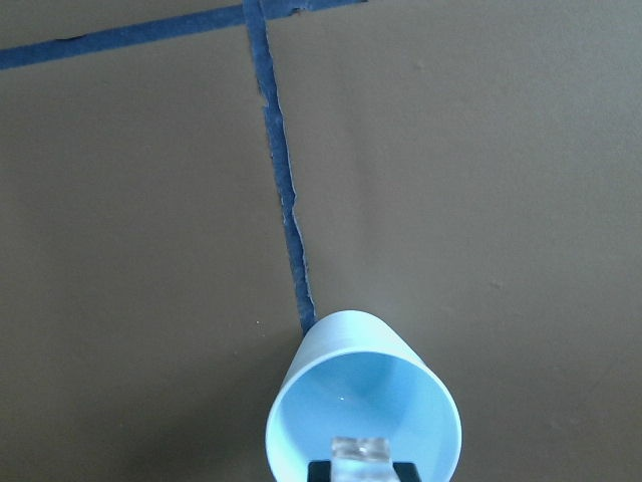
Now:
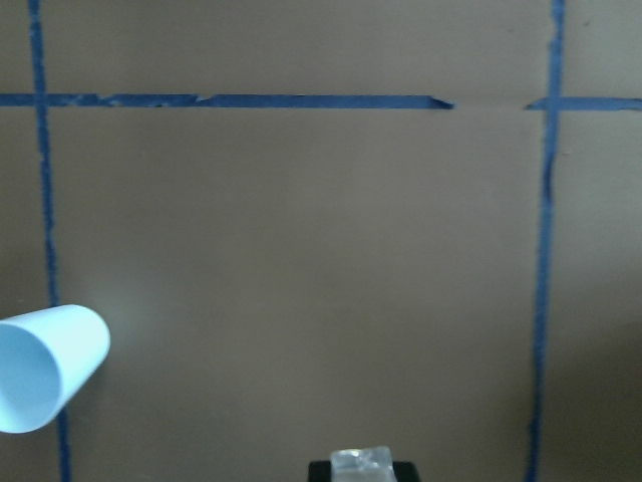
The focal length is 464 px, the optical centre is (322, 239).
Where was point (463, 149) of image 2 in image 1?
out of view
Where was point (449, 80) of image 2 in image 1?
out of view
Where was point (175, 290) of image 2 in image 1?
[486, 262]
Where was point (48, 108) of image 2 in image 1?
[266, 23]
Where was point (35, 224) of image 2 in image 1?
[268, 203]
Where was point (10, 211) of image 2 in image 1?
[227, 191]
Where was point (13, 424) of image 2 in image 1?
out of view
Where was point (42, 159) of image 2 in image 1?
[269, 101]
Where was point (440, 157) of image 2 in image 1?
out of view
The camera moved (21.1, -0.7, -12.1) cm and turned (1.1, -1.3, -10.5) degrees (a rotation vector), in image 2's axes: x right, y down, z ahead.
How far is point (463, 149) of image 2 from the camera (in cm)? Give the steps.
Same point in image 1: out of view, so can't triangulate
Depth ≈ 35.1 cm
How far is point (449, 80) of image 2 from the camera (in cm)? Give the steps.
Same point in image 1: out of view, so can't triangulate
Depth ≈ 34.6 cm
